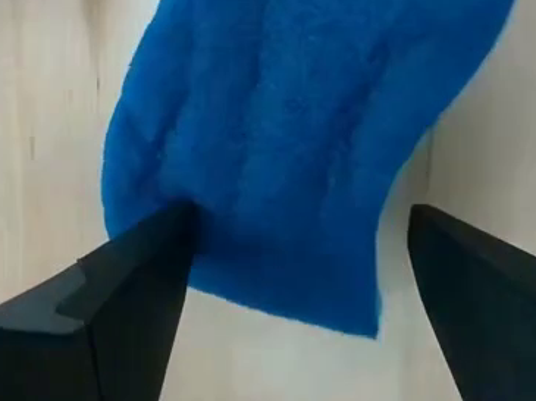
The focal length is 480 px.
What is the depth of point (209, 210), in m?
0.10
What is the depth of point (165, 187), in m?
0.10
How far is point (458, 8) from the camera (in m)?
0.09
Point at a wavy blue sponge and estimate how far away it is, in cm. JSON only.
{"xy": [304, 84], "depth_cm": 9.4}
